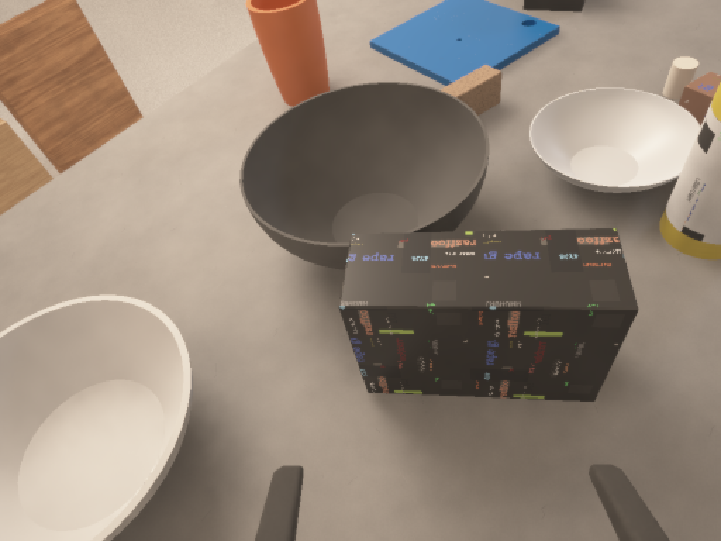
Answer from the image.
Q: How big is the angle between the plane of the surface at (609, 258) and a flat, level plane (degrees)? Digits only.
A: 0
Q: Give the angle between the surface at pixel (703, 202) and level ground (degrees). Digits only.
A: 90
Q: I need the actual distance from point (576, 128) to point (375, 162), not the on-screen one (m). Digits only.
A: 0.163
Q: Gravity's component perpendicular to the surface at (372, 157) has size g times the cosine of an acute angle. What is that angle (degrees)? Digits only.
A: 42
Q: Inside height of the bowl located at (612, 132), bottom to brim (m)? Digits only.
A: 0.030
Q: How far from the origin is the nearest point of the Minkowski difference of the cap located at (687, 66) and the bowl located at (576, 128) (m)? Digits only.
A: 0.051
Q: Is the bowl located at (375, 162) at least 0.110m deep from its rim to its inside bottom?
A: No.
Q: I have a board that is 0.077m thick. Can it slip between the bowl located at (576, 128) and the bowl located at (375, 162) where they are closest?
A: No.
